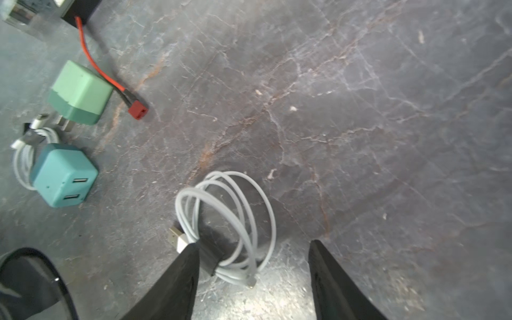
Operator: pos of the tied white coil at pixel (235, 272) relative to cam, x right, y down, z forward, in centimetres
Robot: [-1.1, 7.8, 12.8]
